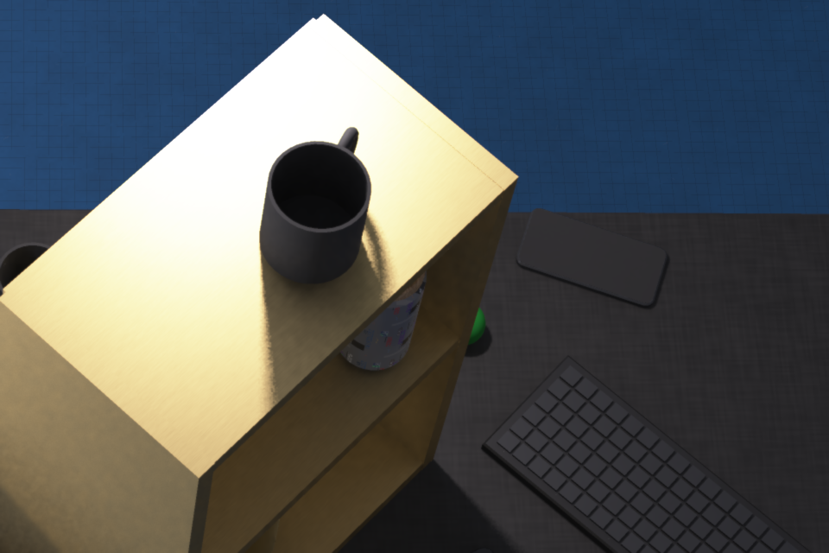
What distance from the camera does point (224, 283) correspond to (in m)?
2.408

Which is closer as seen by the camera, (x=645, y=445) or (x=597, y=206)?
(x=645, y=445)

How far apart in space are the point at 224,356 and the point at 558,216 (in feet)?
2.548

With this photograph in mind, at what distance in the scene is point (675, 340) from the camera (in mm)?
3052

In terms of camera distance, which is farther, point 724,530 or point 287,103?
point 724,530

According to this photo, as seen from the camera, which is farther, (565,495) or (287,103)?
(565,495)

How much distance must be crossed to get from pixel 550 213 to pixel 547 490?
30.1 cm

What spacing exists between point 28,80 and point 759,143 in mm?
988

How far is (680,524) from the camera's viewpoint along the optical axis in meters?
2.946

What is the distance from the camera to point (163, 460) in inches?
92.86

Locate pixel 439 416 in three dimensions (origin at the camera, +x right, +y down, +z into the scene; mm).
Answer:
(22, 128, 2855)

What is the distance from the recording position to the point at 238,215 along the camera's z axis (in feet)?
7.996

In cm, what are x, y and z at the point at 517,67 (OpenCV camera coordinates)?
(14.0, -28.4, 425.7)

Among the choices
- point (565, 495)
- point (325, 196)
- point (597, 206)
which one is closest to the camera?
point (325, 196)

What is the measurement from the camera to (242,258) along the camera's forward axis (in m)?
2.420

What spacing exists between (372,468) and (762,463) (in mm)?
379

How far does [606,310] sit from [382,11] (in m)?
1.298

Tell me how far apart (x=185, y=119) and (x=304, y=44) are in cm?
165.5

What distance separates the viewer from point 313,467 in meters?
2.635

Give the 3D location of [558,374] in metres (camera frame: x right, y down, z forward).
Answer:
(0.138, 0.094, 3.004)

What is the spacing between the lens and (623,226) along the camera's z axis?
310.4 centimetres

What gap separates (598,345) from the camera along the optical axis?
303.9 centimetres

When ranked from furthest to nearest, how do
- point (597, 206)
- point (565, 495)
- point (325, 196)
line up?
point (597, 206) > point (565, 495) > point (325, 196)
